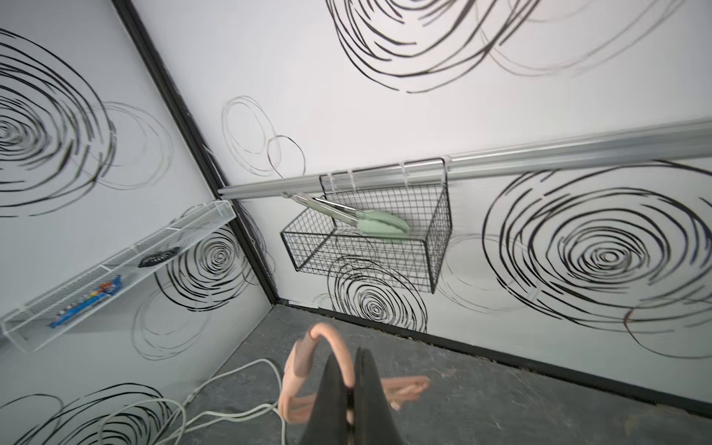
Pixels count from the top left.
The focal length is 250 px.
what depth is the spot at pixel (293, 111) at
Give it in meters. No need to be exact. 0.54
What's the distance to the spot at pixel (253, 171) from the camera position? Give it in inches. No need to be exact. 28
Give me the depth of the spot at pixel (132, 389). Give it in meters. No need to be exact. 0.62
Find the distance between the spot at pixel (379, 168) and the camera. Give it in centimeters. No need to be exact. 46
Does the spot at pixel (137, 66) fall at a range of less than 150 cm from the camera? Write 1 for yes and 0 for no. 1
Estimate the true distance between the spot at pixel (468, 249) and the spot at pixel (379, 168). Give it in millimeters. 239
